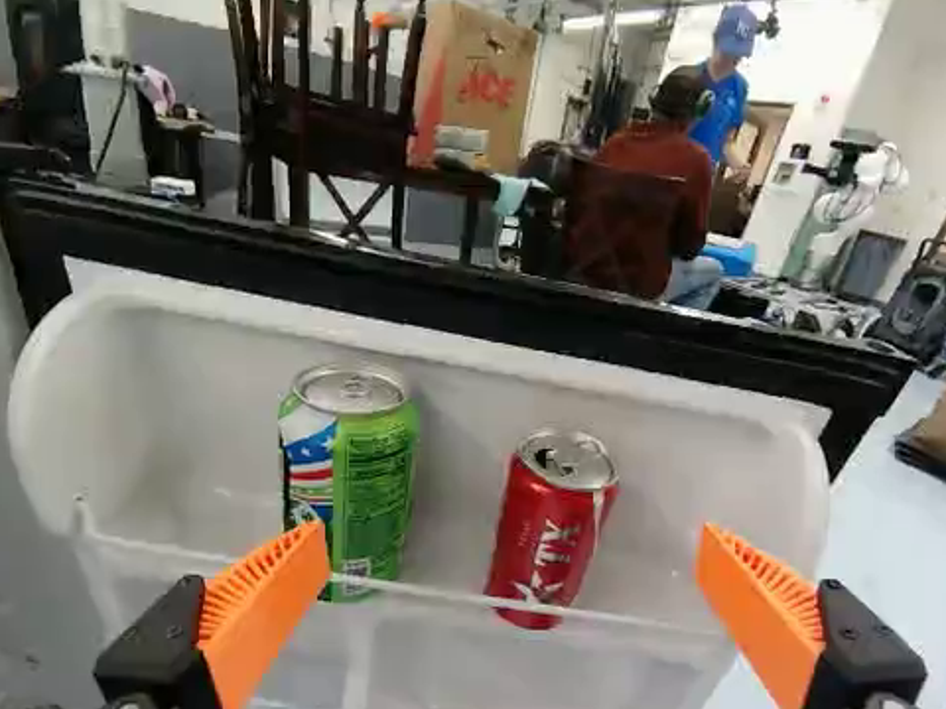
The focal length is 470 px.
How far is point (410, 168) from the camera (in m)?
1.907
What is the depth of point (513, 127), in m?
2.289
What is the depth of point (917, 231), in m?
5.928
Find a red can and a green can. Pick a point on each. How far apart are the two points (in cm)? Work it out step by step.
Red can: at (552, 530), depth ≈ 22.4 cm
Green can: at (351, 475), depth ≈ 20.6 cm
Difference across the image ≈ 9.4 cm
Depth difference = 22.4 - 20.6 = 1.8 cm
Total distance = sqrt(difference across the image^2 + depth difference^2) = sqrt(9.4^2 + 1.8^2) = 9.6 cm
